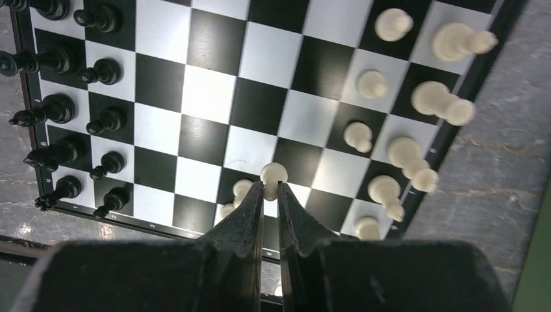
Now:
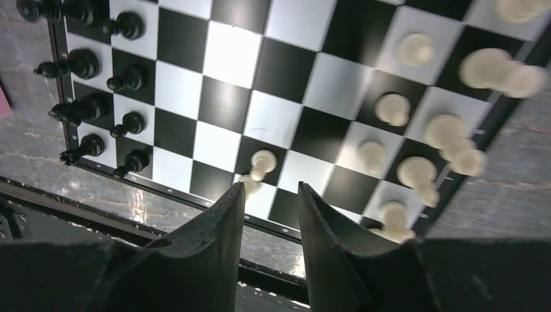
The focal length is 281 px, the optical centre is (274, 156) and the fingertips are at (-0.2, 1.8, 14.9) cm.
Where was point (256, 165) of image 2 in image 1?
[237, 194]
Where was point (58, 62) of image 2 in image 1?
[34, 110]
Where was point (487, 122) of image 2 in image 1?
[437, 143]
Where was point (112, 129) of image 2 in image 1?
[92, 171]
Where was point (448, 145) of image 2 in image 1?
[408, 165]
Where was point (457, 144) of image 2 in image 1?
[415, 164]
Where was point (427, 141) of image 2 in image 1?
[390, 161]
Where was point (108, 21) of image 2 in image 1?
[86, 70]
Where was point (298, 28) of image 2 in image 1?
[269, 70]
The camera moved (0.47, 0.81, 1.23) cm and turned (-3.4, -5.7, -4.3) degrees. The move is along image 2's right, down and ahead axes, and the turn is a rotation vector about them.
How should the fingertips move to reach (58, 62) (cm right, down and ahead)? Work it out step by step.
Match in image 1: (34, 110)
Lens distortion: small
Without the rotation = (34, 110) rotated by (3.4, 5.7, 4.3) degrees = (80, 81)
Parallax in x = 80 - 58 = 22 px
Pixels from centre = 80 - 274 = -194 px
Depth = (focal length * move right - pixels from centre * move ahead) / parallax = (281 * 0.47 - (-194) * 1.23) / 22 = (132.07 - (-238.62)) / 22 = 370.69 / 22 = 16.8 cm
Right of the camera ~ -13.1 cm
Down from the camera ~ -5.7 cm
From the fingertips = (right, down, depth) - fingertips = (-13.1, -5.7, 16.8) - (-0.2, 1.8, 14.9) = (-12.9, -7.5, 1.9) cm
Would the fingertips close on that exact spot? no
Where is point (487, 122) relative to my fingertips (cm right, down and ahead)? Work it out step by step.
Match in image 1: (437, 143)
Lens distortion: small
Without the rotation = (437, 143) rotated by (3.4, 5.7, 4.3) degrees = (479, 139)
Parallax in y = 139 - 122 = 17 px
Pixels from centre = 139 - 156 = -17 px
Depth = (focal length * move down - pixels from centre * move ahead) / parallax = (281 * 0.81 - (-17) * 1.23) / 17 = (227.61 - (-20.91)) / 17 = 248.52 / 17 = 14.6 cm
Right of the camera = (x - centre x) * depth / focal length = (487 - 274) * 14.6 / 281 = 11.1 cm
Down from the camera = (y - centre y) * depth / focal length = (122 - 156) * 14.6 / 281 = -1.8 cm
From the fingertips = (right, down, depth) - fingertips = (11.1, -1.8, 14.6) - (-0.2, 1.8, 14.9) = (11.3, -3.6, -0.3) cm
Would the fingertips close on that exact spot? no
